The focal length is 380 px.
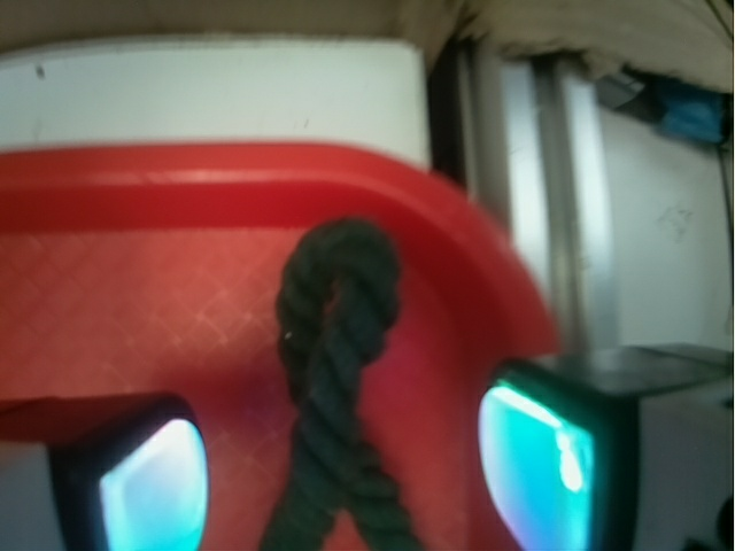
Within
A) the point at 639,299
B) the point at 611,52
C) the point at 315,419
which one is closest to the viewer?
the point at 315,419

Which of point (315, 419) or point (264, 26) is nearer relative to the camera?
point (315, 419)

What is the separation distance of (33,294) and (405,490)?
0.347 feet

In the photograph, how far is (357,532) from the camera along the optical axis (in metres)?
0.09

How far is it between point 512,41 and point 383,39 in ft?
0.13

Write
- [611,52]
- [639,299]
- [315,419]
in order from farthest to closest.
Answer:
1. [639,299]
2. [611,52]
3. [315,419]

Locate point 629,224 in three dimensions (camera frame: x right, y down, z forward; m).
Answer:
(0.095, -0.019, 0.123)

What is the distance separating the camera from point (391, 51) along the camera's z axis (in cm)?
11.3

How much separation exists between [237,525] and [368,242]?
0.07 m

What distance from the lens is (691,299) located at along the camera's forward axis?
12.3 cm

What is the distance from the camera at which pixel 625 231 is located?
12.2cm

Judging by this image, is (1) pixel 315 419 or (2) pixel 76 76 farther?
(2) pixel 76 76

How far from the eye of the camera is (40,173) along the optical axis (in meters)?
0.08

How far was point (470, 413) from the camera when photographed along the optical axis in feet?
0.31

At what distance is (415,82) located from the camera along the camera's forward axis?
113 millimetres

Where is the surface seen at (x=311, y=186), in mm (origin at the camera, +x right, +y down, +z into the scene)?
(-8, -21, 85)

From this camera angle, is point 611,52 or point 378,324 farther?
point 611,52

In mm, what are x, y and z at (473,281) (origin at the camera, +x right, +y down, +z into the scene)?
(29, 0, 88)

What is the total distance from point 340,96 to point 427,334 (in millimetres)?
73

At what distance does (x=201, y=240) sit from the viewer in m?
0.10

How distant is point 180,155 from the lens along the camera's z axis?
0.08m

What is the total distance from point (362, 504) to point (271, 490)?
2.3cm
